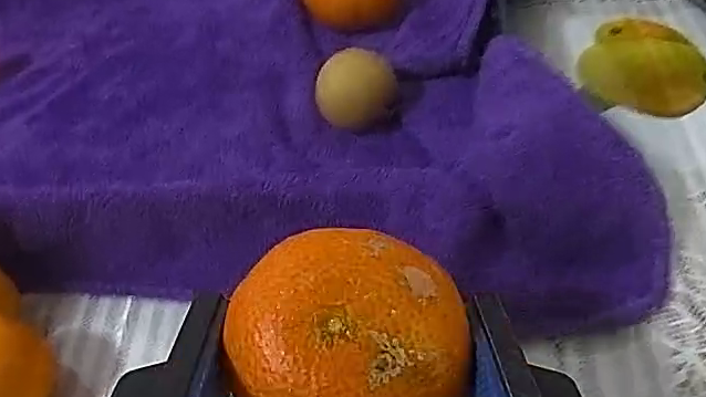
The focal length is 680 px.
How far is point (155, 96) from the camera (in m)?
0.273
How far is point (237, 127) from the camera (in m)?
0.245
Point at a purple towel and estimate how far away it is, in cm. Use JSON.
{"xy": [145, 142], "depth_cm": 25.0}
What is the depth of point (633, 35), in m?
0.251
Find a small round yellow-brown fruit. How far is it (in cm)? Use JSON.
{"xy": [354, 87], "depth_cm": 22.1}
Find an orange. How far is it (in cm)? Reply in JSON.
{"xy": [348, 346], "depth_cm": 9.6}
